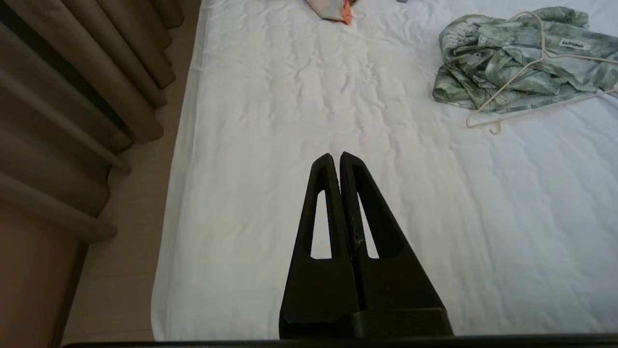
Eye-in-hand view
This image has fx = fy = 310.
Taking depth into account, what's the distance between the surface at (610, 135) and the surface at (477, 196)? The distance is about 289 mm.
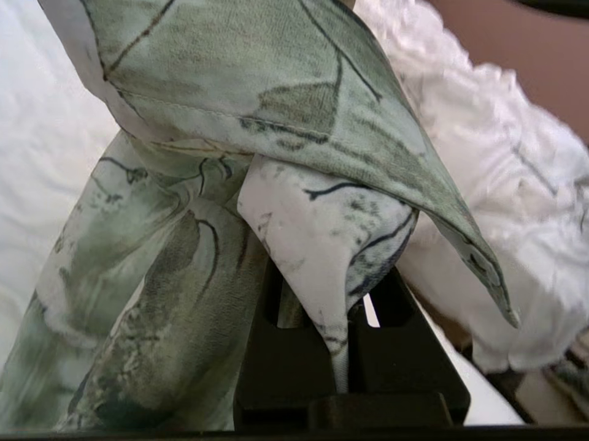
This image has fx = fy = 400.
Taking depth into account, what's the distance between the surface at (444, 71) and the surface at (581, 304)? The distance is about 619 mm.
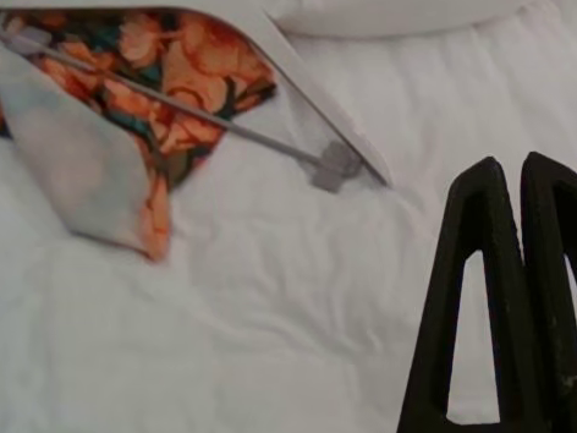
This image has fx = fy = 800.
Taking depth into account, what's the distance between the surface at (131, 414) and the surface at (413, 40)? The distance is about 547 mm.
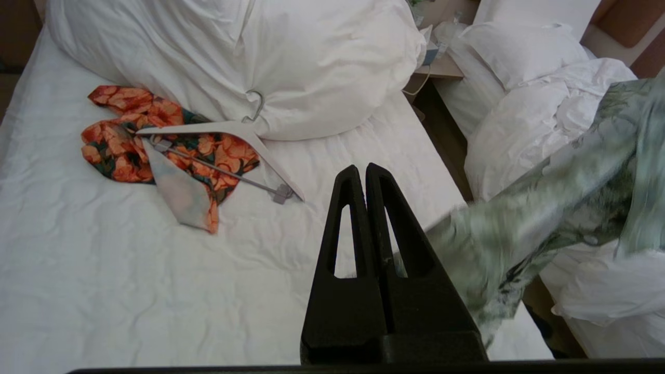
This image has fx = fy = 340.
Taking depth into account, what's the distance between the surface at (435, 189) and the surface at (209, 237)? The distance is about 653 mm.
